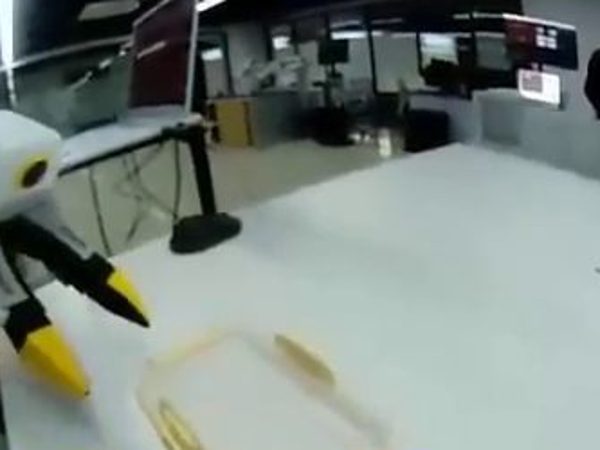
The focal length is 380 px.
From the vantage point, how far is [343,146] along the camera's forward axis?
4.904m

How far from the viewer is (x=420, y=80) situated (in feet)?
15.192

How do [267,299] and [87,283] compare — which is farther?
[267,299]

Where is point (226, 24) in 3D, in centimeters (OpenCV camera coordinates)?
(-95.0, -300.6, 501.5)

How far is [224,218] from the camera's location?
1.682 ft

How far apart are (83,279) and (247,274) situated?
0.646 ft

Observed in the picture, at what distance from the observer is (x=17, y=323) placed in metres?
0.174

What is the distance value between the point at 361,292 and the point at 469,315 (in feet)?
0.360

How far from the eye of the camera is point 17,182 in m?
0.186

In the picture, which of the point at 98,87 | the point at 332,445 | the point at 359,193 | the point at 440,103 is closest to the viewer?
the point at 332,445

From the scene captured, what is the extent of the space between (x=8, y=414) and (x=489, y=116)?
2086 millimetres

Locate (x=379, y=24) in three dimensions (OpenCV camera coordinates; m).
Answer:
(1.165, -2.753, 4.636)

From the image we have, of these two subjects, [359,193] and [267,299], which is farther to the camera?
[359,193]

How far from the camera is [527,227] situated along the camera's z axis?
1.652 ft

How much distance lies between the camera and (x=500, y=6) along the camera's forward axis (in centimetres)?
369.3

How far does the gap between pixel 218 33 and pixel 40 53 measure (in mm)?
2608

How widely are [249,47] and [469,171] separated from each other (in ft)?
16.748

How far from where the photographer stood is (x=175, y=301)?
36.8 centimetres

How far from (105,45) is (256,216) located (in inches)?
214.78

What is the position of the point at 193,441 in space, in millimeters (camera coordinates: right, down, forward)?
(-61, 129, 195)

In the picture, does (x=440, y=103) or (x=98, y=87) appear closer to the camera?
(x=440, y=103)

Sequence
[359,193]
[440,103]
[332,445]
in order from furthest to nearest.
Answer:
[440,103], [359,193], [332,445]

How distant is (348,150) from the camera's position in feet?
15.467
